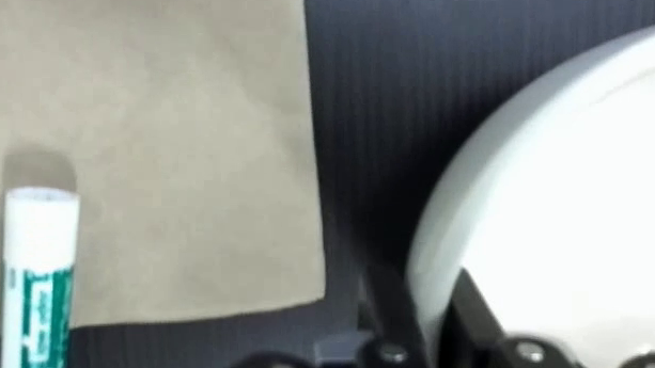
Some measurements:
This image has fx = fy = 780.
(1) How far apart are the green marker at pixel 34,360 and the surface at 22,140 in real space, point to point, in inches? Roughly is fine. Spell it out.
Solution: two inches
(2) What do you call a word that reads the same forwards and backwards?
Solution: A palindrome
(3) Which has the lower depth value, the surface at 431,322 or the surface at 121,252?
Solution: the surface at 431,322
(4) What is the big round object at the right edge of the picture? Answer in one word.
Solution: Bowl
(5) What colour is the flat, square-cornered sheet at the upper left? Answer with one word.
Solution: Beige
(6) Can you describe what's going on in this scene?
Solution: A flat beige sheet, which looks like a napkin or cloth, lies on a dark surface with a white and green tube at its left. A large white bowl is on the right, partly out of view. Dark parts of what seems to be the gripper show along the bottom edge.
